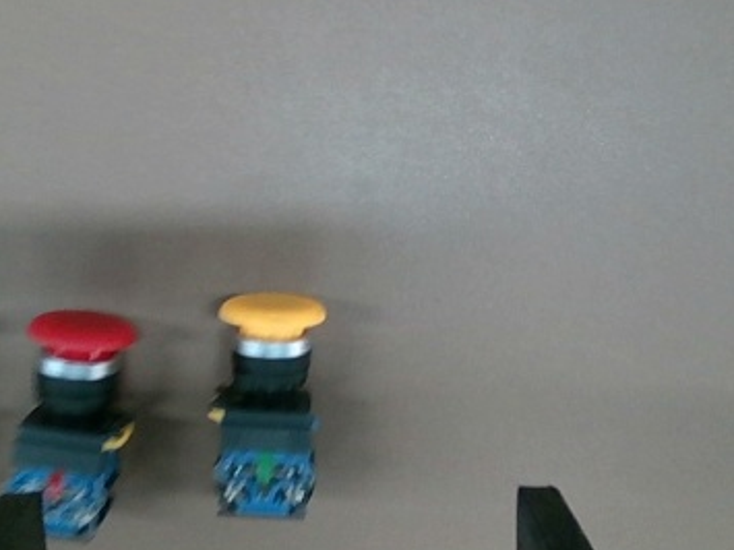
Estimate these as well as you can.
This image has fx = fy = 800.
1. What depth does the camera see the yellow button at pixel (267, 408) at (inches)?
11.8 in from the camera.
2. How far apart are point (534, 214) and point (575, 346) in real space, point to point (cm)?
Straight line: 5.6 cm.
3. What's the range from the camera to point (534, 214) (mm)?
Its depth is about 320 mm.
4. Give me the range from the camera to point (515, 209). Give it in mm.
Maybe 319 mm.
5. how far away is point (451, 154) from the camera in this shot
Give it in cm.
31.5 cm or so.
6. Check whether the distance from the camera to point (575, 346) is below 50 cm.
Yes.
